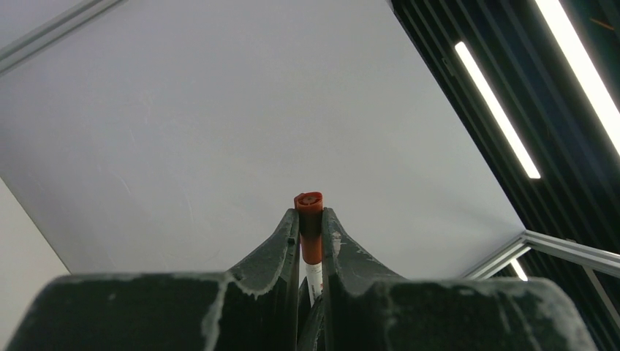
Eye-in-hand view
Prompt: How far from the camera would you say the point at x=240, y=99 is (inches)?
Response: The depth is 29.0 in.

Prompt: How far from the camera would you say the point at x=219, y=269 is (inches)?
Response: The depth is 29.4 in.

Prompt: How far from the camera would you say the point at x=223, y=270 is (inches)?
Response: The depth is 29.4 in.

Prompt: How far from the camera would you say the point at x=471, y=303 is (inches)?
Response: The depth is 1.3 in.

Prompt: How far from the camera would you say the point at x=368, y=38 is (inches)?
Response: The depth is 29.6 in.

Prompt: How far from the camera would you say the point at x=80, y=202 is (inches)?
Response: The depth is 28.1 in.

